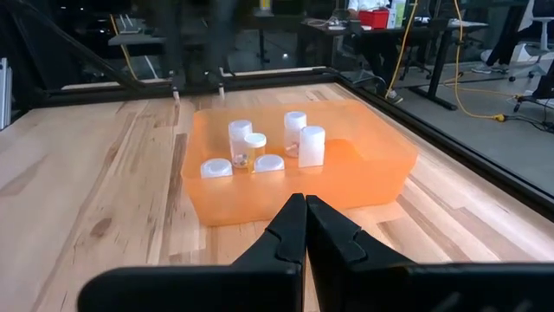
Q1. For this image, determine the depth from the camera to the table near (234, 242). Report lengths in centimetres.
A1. 28.5

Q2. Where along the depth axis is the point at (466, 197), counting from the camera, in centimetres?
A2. 34.0

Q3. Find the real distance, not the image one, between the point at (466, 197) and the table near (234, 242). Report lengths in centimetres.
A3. 28.2

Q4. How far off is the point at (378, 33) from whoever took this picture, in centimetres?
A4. 253.6

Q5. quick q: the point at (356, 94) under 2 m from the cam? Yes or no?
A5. Yes

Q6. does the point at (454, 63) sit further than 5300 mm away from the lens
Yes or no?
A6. No

